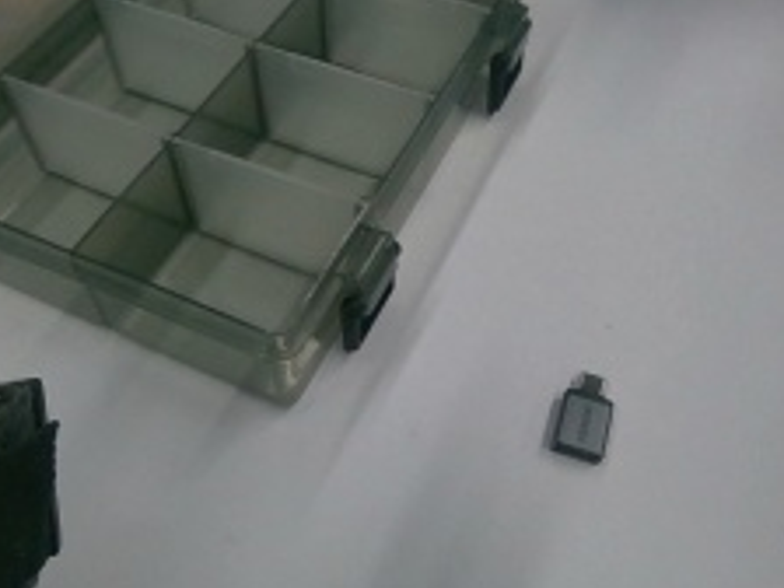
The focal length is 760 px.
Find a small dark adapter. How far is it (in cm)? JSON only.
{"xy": [586, 411], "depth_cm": 21.7}
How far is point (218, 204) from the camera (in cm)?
23.8
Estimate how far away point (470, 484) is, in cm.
21.5
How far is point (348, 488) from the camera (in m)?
0.21
